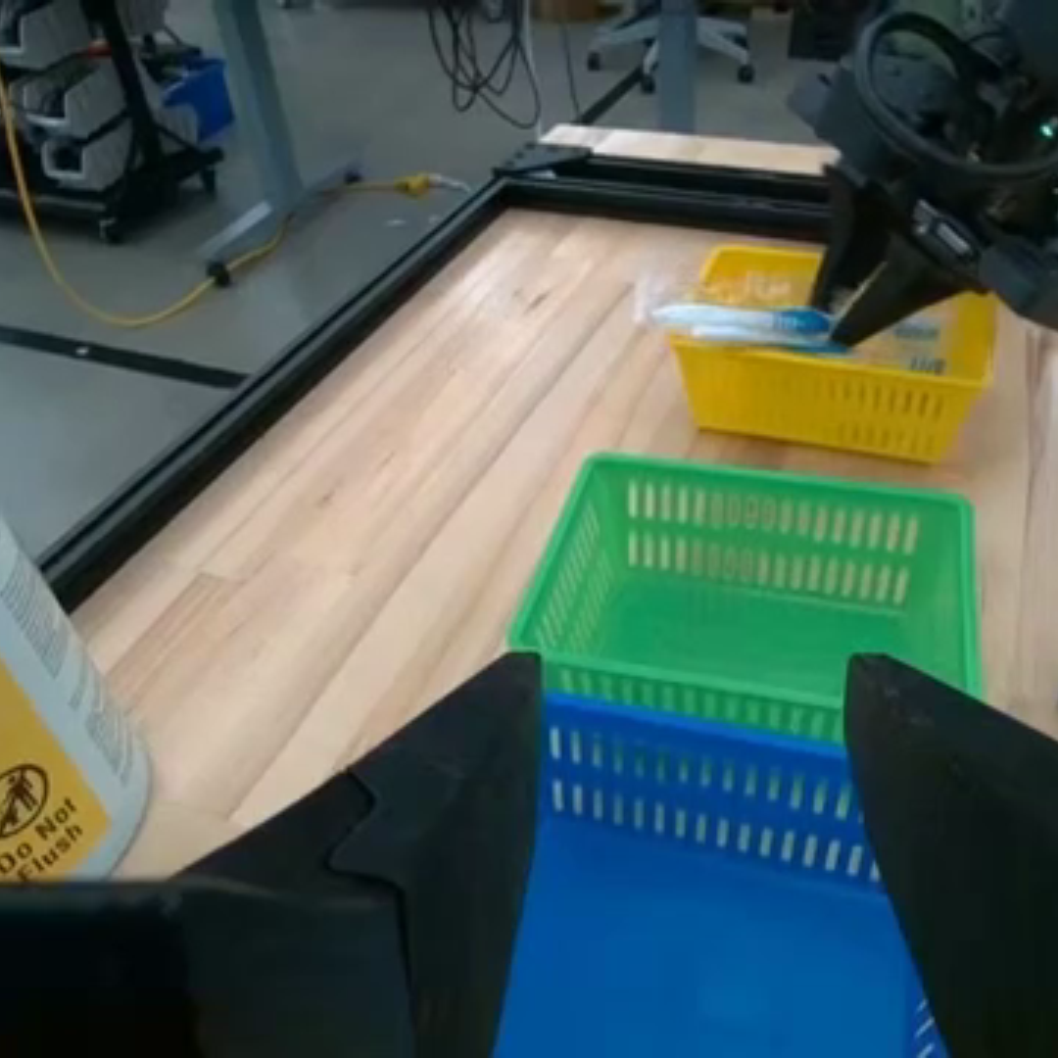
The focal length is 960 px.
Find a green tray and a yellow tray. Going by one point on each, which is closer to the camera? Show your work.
Green tray: at (727, 577), depth ≈ 40.6 cm
Yellow tray: at (803, 398), depth ≈ 45.9 cm
Comparison: 40.6 < 45.9
Closer to the camera: green tray
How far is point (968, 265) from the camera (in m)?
0.41
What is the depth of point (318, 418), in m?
0.52
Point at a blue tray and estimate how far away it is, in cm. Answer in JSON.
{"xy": [706, 944], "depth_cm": 29.2}
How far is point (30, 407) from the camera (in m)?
2.10
